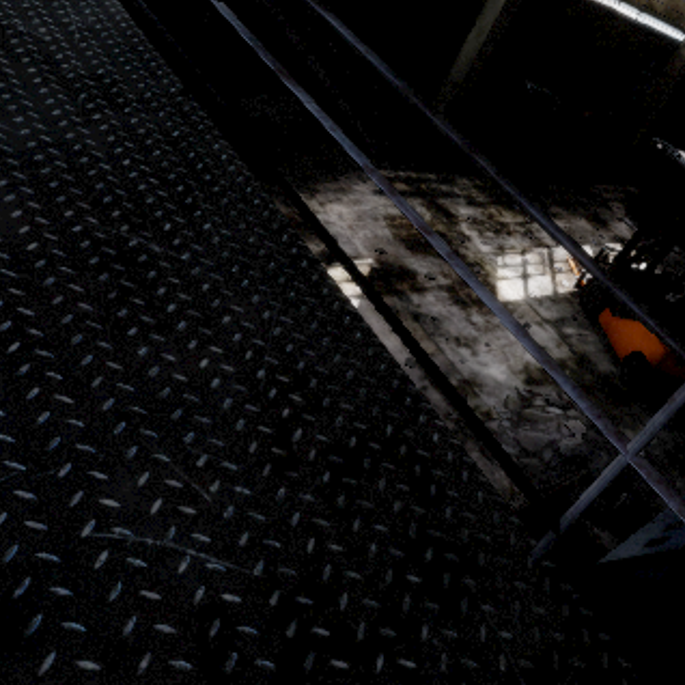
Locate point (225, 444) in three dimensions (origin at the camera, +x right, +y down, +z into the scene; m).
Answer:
(-0.24, 0.21, 1.62)

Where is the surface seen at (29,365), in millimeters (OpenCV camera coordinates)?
(-635, 34, 1584)

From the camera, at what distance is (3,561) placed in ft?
4.24

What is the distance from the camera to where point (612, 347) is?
450 inches

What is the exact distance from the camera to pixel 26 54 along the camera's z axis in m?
2.49

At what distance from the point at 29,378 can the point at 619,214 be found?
57.7 feet

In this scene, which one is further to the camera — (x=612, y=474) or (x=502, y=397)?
(x=502, y=397)

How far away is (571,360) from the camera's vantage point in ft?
34.7

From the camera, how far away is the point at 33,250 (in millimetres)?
1826

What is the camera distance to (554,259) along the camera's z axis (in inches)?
516

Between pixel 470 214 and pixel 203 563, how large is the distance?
40.3 ft

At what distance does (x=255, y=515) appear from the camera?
1524 millimetres

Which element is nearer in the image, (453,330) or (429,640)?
(429,640)

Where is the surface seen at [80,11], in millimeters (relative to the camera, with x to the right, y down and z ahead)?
(-1063, -1382, 2914)

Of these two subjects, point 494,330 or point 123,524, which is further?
point 494,330

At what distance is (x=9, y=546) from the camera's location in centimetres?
131

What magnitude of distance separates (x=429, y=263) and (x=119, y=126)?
29.1ft

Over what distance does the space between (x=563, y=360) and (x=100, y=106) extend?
30.1 feet

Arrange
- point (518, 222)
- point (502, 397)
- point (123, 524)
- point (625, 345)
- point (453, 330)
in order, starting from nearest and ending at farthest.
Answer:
point (123, 524) → point (502, 397) → point (453, 330) → point (625, 345) → point (518, 222)

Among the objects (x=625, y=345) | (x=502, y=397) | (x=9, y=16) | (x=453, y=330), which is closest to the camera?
(x=9, y=16)

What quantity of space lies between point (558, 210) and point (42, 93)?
1442cm

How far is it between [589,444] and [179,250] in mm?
7471

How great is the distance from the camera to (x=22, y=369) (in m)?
1.57
